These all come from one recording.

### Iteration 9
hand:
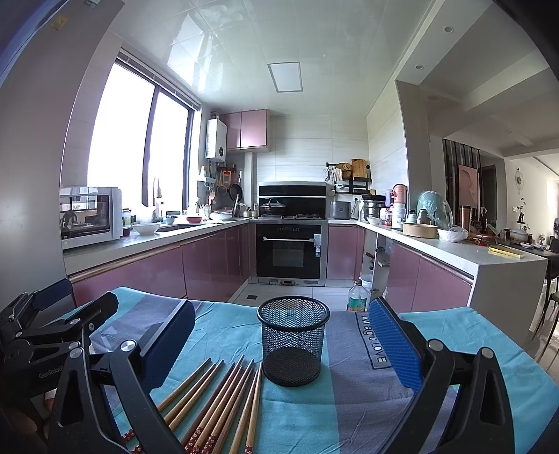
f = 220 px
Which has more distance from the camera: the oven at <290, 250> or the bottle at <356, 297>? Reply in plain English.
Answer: The oven, I'd say.
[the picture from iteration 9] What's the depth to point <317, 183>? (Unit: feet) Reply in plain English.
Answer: 9.0 ft or so.

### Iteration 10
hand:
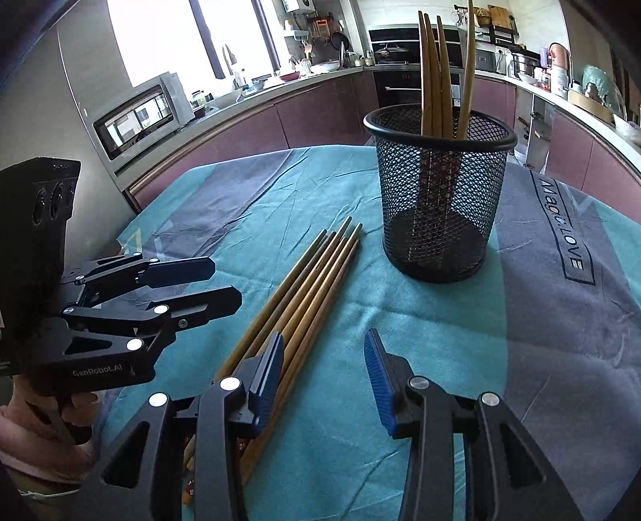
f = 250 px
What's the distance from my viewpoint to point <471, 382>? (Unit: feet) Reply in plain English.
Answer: Somewhere near 0.3 ft.
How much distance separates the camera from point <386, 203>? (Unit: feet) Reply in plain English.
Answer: I'd say 0.5 ft.
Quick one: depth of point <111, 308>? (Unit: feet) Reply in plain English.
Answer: 0.3 ft from the camera.

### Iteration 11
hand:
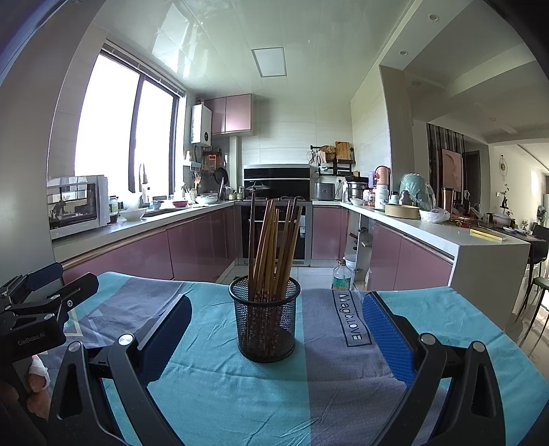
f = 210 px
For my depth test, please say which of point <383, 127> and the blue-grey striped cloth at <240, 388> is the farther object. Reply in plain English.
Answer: Point <383, 127>.
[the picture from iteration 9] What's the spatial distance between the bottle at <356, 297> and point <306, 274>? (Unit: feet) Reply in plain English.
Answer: Roughly 2.9 ft in a straight line.
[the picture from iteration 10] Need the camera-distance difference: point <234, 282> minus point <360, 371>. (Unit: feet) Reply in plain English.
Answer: Roughly 0.2 ft farther from the camera.
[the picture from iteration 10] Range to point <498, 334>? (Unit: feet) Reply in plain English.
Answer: I'd estimate 0.4 ft.
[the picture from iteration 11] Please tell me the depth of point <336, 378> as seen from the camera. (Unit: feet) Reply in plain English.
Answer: About 0.7 ft.
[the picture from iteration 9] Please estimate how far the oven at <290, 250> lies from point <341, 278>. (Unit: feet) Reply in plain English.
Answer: Straight line: 2.3 ft.
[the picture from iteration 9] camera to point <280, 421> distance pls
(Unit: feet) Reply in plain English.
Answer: Depth: 0.5 ft.
